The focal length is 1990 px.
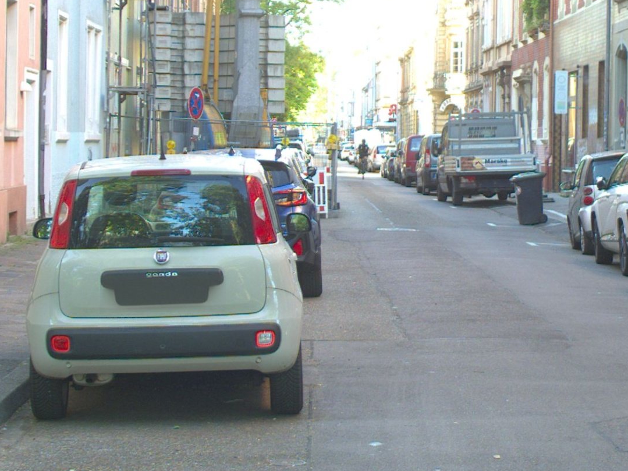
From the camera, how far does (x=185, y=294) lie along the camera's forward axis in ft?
37.0

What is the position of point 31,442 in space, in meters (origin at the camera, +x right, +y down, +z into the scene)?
(-1.57, 1.14, 11.12)

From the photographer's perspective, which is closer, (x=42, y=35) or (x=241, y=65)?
(x=42, y=35)

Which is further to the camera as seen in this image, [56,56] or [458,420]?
[56,56]

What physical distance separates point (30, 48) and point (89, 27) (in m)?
6.79

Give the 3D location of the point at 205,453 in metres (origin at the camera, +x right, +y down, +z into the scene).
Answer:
(-0.57, 1.14, 10.50)

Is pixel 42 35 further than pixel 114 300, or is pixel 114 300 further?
pixel 42 35

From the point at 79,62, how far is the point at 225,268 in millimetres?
24585

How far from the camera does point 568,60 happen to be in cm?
6235

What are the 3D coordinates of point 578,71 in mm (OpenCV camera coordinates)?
(7441, -4576, 56085)

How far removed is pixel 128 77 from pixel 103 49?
6.16 m

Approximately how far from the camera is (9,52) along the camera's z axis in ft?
86.7

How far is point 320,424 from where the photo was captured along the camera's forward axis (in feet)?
38.2

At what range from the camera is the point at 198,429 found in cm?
1136

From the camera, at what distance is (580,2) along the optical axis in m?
61.2

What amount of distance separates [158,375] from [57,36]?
69.0 feet

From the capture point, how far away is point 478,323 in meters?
17.5

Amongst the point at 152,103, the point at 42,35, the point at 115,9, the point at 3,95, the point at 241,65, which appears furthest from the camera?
the point at 152,103

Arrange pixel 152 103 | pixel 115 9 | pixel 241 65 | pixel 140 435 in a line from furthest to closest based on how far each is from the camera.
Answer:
pixel 152 103 > pixel 241 65 > pixel 115 9 > pixel 140 435

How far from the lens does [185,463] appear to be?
10266 mm

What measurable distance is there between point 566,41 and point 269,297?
53091 mm

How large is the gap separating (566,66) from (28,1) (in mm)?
37240

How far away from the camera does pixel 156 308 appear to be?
11.3 m
